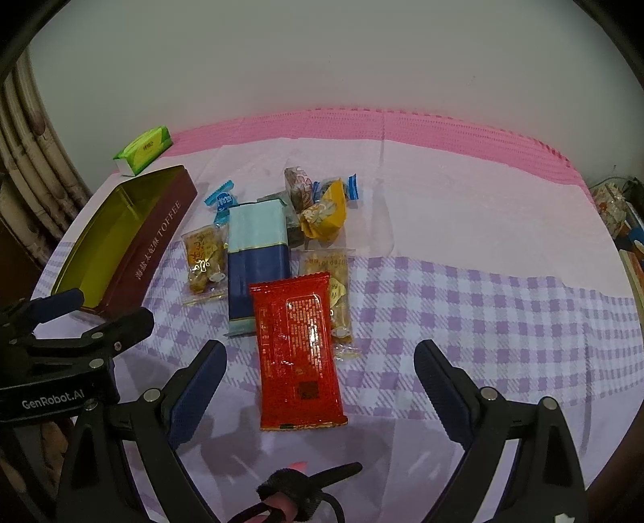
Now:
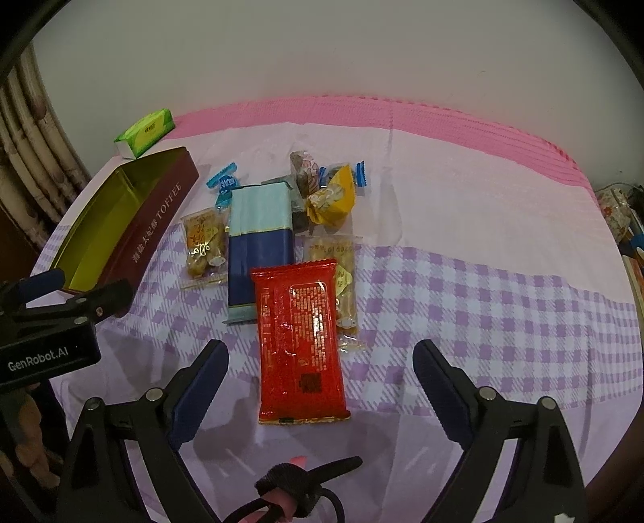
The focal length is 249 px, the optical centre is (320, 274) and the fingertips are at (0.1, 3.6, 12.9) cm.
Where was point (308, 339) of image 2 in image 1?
[304, 349]
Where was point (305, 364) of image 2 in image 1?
[302, 373]
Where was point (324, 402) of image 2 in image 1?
[322, 409]
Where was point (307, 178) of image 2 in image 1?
[300, 193]
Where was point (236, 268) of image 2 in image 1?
[235, 284]
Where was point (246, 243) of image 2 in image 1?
[244, 259]
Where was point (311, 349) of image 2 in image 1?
[308, 359]
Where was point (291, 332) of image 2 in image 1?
[288, 342]
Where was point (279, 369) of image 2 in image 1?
[278, 378]
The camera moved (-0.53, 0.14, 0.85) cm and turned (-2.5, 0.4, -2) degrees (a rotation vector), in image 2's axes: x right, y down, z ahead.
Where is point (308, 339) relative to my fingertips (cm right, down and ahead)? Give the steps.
In image 1: (304, 349)
Lens distortion: small
With the camera's turn undone = (304, 349) rotated by (2.5, -0.4, 2) degrees = (300, 337)
Shift in x = 300 - 308 = -8 px, too small to triangulate
Estimated depth ≈ 13.9 cm
Right of the camera = (x - centre x) · depth / focal length = (308 - 320) · 13.9 / 249 = -0.7 cm
Down from the camera = (y - centre y) · depth / focal length = (339 - 274) · 13.9 / 249 = 3.6 cm
Offset = (right, down, depth) - fingertips = (-0.7, 3.6, 13.9) - (0.1, 3.6, 12.9) = (-0.8, 0.0, 1.0) cm
Is that point where the fingertips would close? maybe
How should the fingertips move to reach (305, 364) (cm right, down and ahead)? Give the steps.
In image 1: (302, 373)
Lens distortion: small
With the camera's turn undone = (302, 373) rotated by (2.5, -0.4, 2) degrees = (297, 360)
Shift in x = 297 - 305 = -8 px, too small to triangulate
Estimated depth ≈ 13.5 cm
Right of the camera ≈ -0.8 cm
Down from the camera ≈ 5.1 cm
Offset = (right, down, depth) - fingertips = (-0.8, 5.1, 13.5) - (0.1, 3.6, 12.9) = (-0.9, 1.5, 0.6) cm
Is that point where the fingertips would close? maybe
